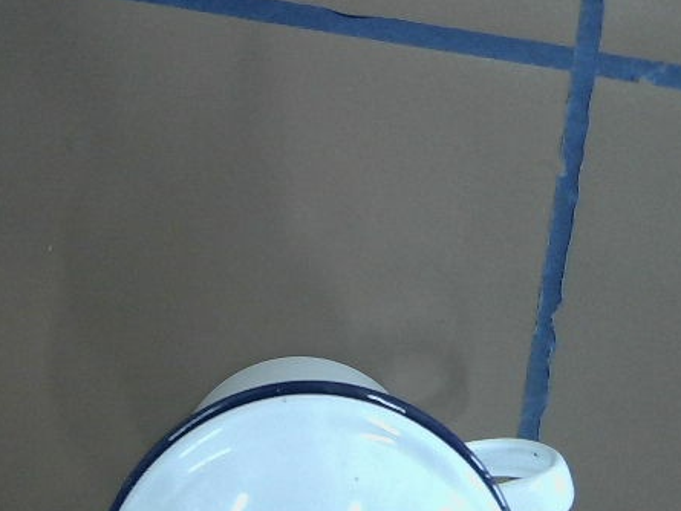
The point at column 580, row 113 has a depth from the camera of 289 millimetres.
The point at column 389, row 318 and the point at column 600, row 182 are 100 millimetres apart.
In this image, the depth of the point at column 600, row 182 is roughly 290 millimetres.
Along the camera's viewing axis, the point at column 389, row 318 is 283 millimetres out.
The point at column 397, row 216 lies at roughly 283 millimetres from the camera.
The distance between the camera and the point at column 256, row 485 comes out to 176 millimetres.
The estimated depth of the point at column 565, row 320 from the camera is 289 millimetres.
